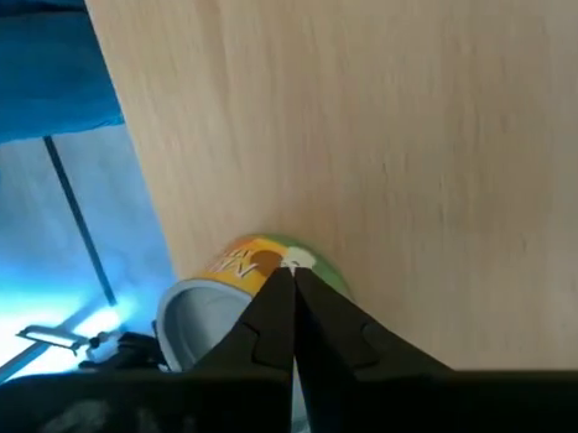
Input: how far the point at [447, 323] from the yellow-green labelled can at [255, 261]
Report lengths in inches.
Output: 2.4 in
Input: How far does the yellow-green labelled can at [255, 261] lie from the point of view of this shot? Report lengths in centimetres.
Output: 12.4 cm
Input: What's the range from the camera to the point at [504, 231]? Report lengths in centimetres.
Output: 10.6 cm
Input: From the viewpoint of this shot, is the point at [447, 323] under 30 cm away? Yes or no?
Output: yes
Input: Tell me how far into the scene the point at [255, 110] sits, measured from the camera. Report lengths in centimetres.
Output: 12.6 cm
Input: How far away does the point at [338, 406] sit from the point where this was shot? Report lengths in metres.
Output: 0.072 m
